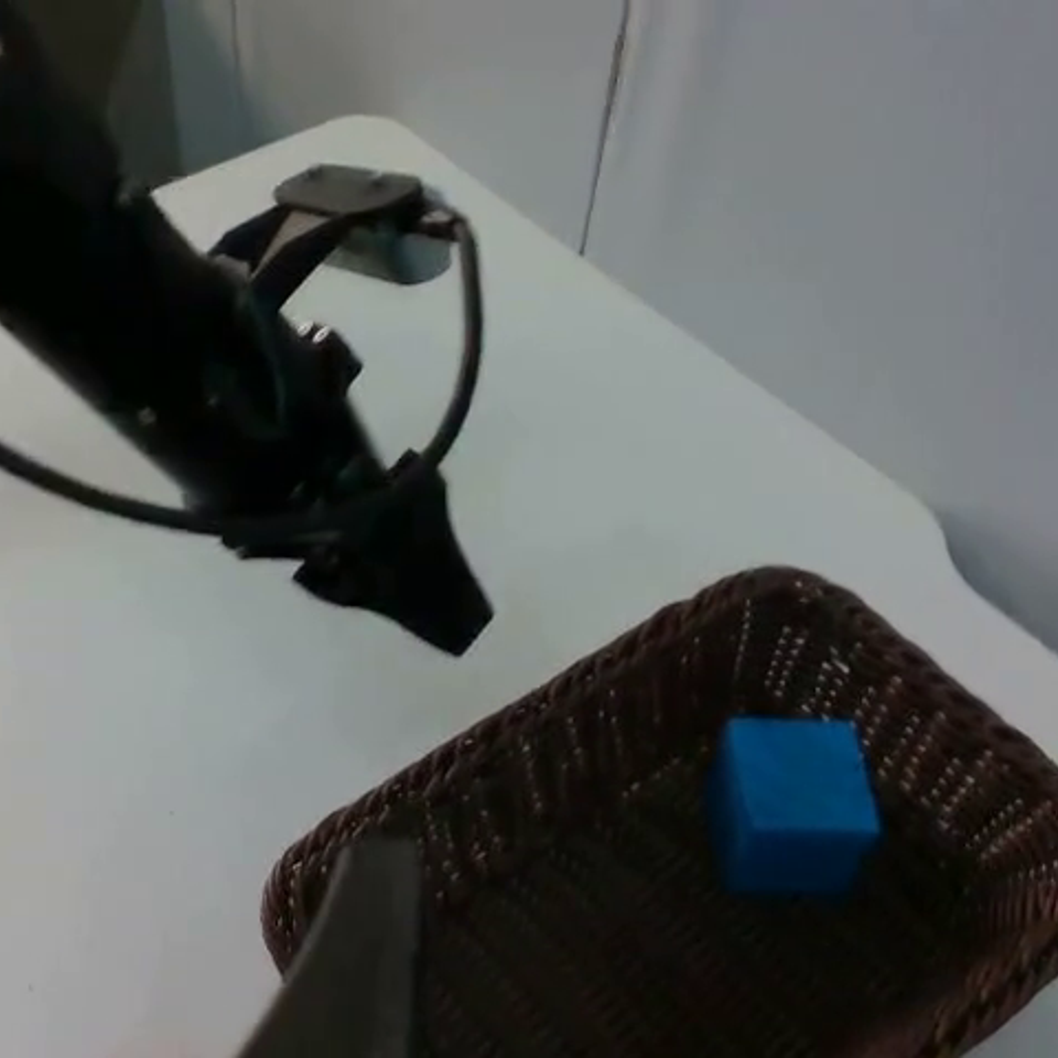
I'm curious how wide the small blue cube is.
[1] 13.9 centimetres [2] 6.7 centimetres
[2] 6.7 centimetres

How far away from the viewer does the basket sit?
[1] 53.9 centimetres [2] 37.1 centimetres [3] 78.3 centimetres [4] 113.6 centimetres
[1] 53.9 centimetres

